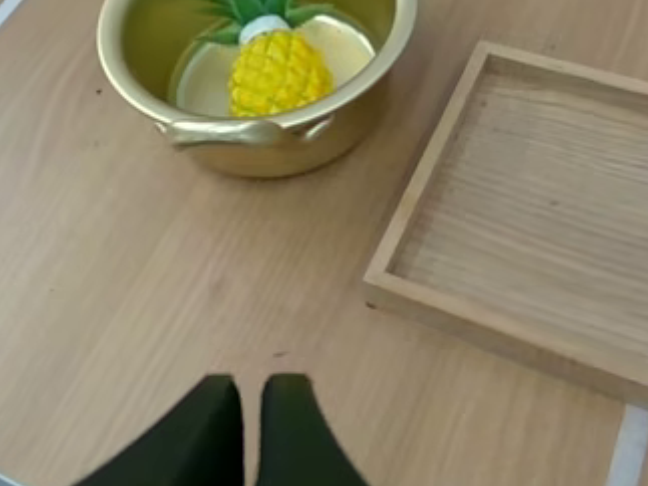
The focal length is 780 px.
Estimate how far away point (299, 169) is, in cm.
41.9
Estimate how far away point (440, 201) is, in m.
0.400
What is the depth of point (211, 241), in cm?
41.2
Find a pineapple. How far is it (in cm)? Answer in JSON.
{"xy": [281, 73], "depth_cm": 39.7}
